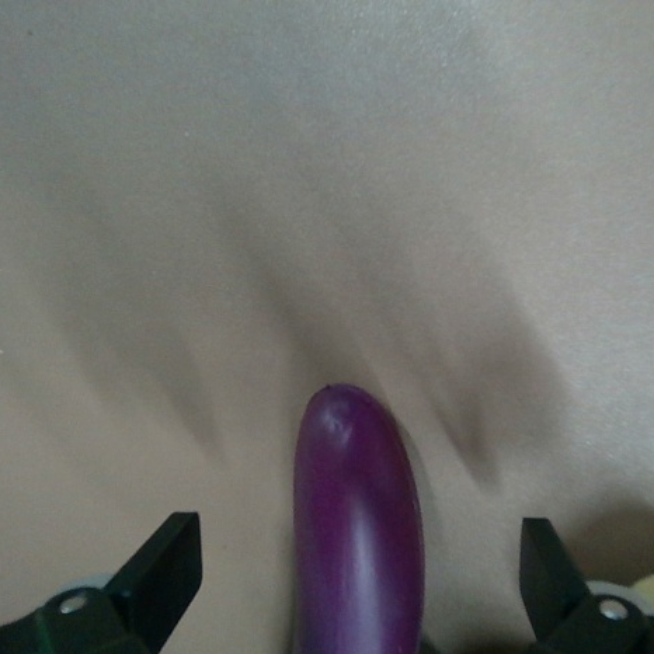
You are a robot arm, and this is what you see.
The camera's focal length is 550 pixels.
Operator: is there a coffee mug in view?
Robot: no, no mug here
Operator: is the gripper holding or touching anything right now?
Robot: it doesn't look like it, the jaws are open with a gap on both sides.
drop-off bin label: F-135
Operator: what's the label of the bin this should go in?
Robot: it should go in the bin labelled F-135.
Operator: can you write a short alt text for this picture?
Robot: a shiny purple eggplant lies on a plain beige surface between two black gripper jaws.
Operator: How much should the hand move up or down, in its own frame, to line up with the eggplant near (359, 534)? Roughly is fine.
Robot: 13 mm up
